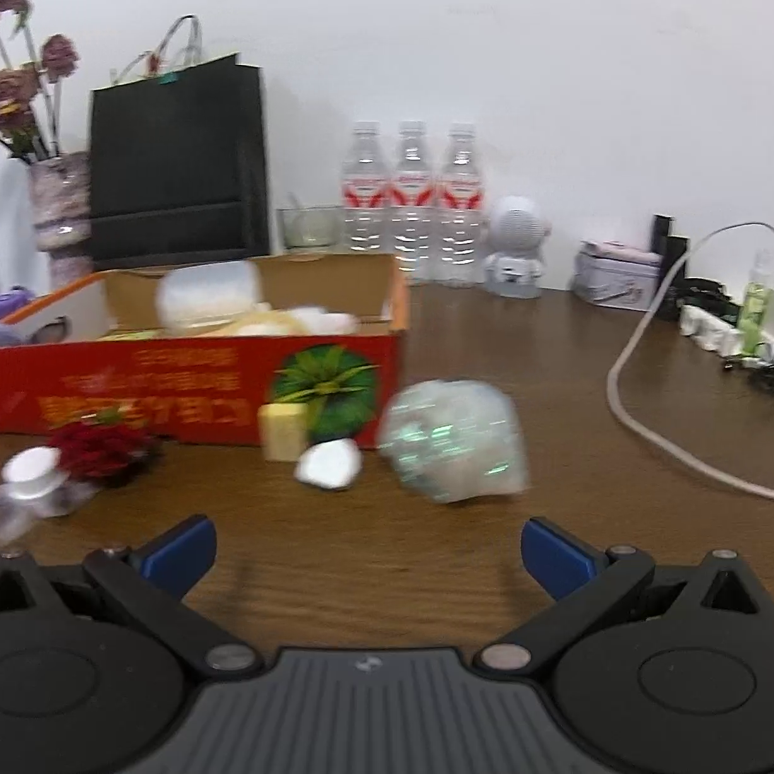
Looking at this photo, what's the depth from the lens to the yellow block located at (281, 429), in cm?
Approx. 24.9 cm.
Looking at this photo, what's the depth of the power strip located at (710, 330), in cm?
Approx. 43.4 cm.
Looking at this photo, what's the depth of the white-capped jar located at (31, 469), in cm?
Approx. 21.9 cm.
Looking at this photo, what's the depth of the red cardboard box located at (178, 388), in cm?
Approx. 25.2 cm.
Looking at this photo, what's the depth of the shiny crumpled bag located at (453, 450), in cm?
Approx. 20.5 cm.
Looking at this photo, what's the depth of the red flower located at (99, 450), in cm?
Approx. 22.0 cm.
